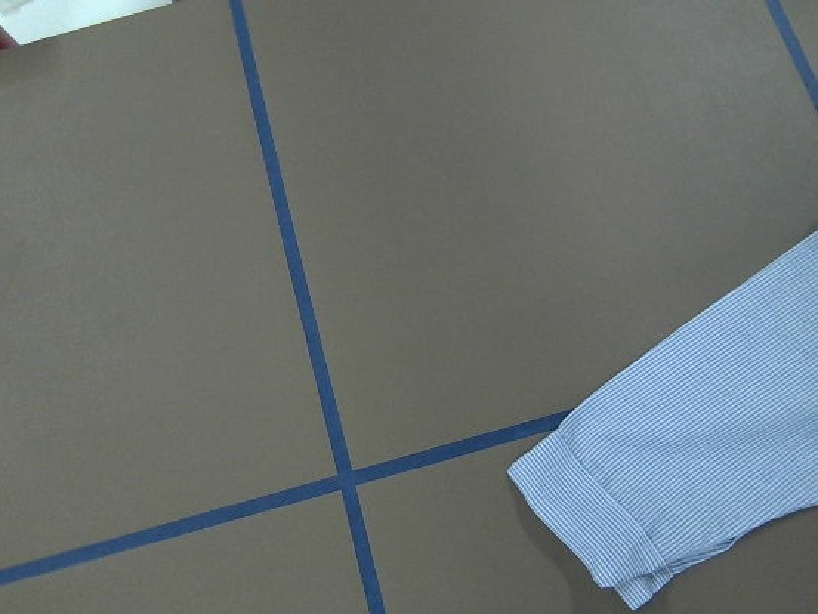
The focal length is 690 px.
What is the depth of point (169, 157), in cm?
51.2
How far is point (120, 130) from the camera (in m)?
0.52
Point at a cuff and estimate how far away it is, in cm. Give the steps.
Position in the image: (577, 509)
Opposite edges: (530, 453), (653, 595)
Apparent span = √((653 − 530)² + (595 − 453)²) = 188 px
Physical span ≈ 11.4 cm
Depth = focal length × physical span ÷ apparent span = 690 × 11.4 ÷ 188 = 41.8 cm
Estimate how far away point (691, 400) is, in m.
0.46
